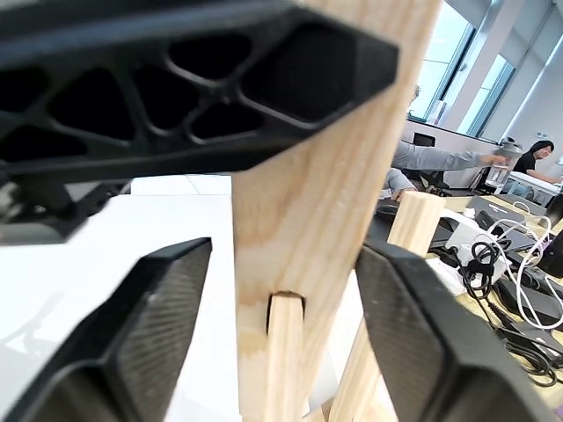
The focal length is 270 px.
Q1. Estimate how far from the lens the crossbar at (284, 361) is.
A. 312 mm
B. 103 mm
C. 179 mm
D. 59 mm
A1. B. 103 mm

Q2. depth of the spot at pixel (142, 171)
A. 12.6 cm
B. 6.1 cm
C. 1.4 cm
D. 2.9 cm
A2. B. 6.1 cm

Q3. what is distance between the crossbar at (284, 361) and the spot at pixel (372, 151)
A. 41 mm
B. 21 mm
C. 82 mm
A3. C. 82 mm

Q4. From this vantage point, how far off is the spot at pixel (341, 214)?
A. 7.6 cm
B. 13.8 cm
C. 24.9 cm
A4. A. 7.6 cm

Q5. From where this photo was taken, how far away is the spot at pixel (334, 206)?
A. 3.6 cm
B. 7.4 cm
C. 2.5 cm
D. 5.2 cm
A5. B. 7.4 cm

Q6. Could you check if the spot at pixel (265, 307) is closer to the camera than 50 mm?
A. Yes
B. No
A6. B. No

